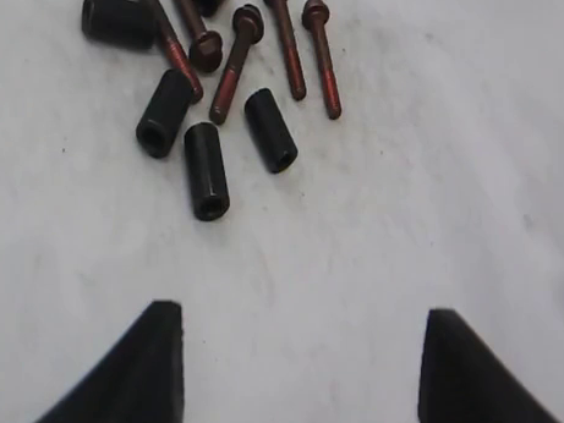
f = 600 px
Along the camera's viewing axis, the spot at pixel 463,301 is 294 millimeters out.
The scene depth at the spot at pixel 250,251 is 242 millimeters.
The scene depth at the spot at pixel 262,12 is 324 millimeters.
The Euclidean distance from the spot at pixel 107,44 to the spot at pixel 463,301 measures 202 millimeters.
The depth of the spot at pixel 107,44 is 256 millimeters.
By my estimate, the spot at pixel 443,325 is 109 millimeters from the camera.
